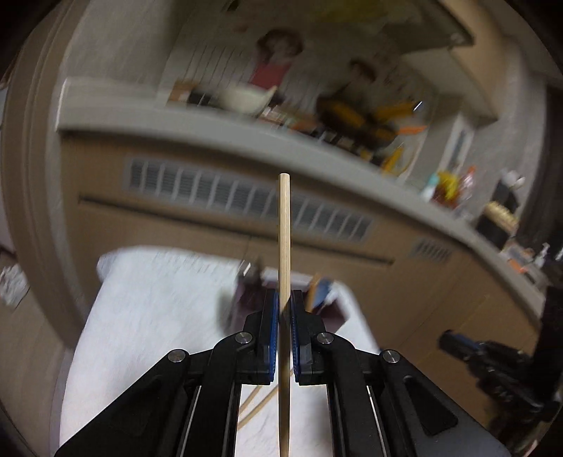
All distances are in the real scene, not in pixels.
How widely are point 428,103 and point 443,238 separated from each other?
0.874m

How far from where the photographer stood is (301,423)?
0.245 m

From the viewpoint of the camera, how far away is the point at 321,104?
23.09 inches

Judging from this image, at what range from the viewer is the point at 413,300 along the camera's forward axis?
2.523 feet

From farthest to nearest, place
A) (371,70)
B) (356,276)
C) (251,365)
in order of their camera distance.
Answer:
(371,70) → (356,276) → (251,365)

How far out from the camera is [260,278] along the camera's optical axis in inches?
14.10

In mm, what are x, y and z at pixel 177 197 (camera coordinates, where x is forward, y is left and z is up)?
(398, 211, 81)

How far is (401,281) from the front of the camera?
2.211ft

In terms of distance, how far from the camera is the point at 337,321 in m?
0.334

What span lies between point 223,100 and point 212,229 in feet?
0.955

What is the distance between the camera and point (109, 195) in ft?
1.177

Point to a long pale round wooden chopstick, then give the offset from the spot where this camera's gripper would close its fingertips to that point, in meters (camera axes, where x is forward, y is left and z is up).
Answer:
[284,246], offset (-0.009, -0.002, 0.030)

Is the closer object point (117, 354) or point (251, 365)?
point (251, 365)

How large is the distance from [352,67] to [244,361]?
1.144 metres

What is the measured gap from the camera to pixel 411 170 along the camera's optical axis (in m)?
1.067

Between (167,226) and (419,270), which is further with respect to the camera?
(419,270)

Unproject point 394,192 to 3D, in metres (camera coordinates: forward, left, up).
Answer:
(0.450, -0.263, 0.104)

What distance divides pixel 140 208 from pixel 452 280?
111.9cm
